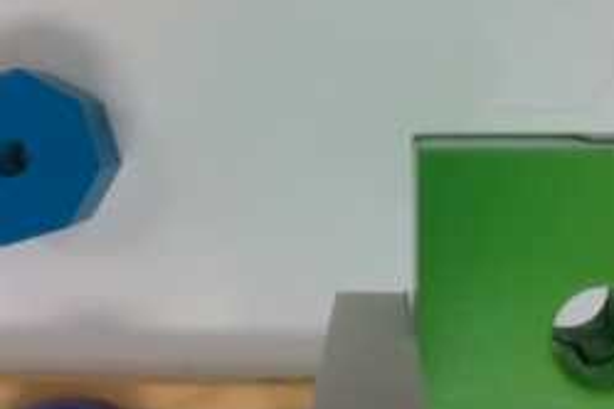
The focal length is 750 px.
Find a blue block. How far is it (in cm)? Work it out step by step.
Pixel: (48, 156)
Opposite edges: (60, 80), (60, 227)
Span in the image = 227 - 80 = 147 px
Physical span ~ 6.4 cm
Distance = focal length * physical span / span in the image = 750 * 6.4 / 147 = 32.7 cm
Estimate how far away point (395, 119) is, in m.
0.35
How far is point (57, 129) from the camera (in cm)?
31.9
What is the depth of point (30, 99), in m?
0.32
